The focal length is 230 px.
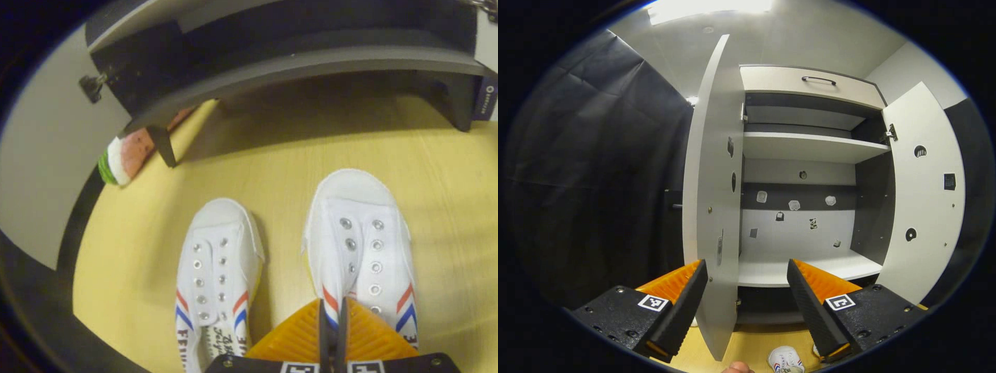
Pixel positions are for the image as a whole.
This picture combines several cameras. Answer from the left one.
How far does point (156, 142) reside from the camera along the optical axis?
35.3 cm

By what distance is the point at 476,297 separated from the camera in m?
0.088

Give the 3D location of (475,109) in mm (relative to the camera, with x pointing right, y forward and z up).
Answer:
(284, 174, 138)

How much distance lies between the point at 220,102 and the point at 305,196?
15.46 inches

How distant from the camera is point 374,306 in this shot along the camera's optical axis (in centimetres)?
11.4

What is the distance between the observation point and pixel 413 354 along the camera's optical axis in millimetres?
51

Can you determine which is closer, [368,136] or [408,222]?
[408,222]

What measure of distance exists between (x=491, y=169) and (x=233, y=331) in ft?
1.051

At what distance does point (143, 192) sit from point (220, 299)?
0.303m

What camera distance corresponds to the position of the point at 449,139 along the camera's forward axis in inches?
7.59

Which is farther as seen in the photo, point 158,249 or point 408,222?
point 158,249

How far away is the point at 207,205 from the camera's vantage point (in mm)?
231

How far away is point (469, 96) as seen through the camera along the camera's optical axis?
0.156 m

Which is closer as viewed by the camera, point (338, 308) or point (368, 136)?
point (338, 308)

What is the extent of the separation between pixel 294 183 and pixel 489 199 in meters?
0.218

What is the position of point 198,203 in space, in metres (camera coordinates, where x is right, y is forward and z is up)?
(-0.069, 0.300, -0.024)

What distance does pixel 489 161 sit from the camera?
148 mm

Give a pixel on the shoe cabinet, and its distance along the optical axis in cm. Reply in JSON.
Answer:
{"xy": [293, 56], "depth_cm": 21.7}
